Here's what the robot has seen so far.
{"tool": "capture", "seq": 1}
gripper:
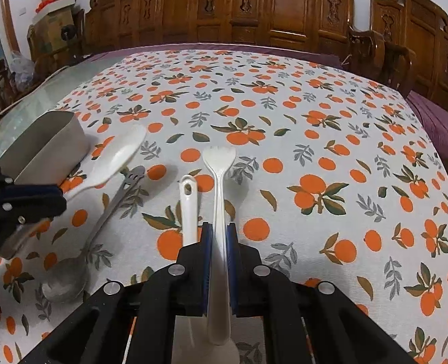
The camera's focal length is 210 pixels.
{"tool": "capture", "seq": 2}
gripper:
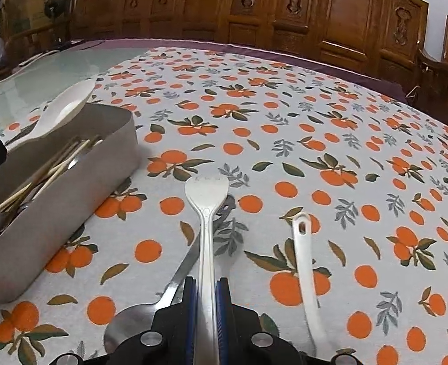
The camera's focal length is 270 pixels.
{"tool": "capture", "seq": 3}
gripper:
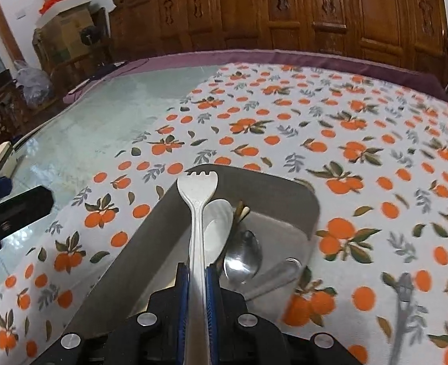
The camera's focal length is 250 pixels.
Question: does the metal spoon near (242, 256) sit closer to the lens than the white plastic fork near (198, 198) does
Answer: No

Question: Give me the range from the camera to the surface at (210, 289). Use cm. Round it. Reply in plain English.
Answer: Roughly 9 centimeters.

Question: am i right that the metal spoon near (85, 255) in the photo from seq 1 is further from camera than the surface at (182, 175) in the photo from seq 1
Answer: No

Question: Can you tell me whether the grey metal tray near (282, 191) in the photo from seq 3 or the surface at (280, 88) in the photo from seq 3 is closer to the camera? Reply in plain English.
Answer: The grey metal tray near (282, 191) in the photo from seq 3, by the look of it.

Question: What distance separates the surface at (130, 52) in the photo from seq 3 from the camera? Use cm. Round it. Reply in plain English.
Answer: Looks like 153 centimeters.

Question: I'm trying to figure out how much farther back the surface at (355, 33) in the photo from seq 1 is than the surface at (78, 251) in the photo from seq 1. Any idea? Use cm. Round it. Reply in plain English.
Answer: It's 42 centimeters deeper.

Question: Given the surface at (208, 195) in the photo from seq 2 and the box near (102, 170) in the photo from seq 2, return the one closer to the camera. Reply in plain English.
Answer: the surface at (208, 195) in the photo from seq 2

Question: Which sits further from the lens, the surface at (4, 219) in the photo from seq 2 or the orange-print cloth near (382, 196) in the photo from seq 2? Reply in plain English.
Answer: Farther: the orange-print cloth near (382, 196) in the photo from seq 2

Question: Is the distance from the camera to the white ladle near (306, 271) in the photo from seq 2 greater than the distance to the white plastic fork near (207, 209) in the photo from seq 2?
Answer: Yes

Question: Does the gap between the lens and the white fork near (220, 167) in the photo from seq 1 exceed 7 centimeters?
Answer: Yes

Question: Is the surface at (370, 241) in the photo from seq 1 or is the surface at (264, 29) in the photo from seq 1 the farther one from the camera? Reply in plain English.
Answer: That would be the surface at (264, 29) in the photo from seq 1.

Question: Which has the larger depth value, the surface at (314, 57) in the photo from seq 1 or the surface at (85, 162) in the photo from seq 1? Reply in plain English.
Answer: It's the surface at (314, 57) in the photo from seq 1.

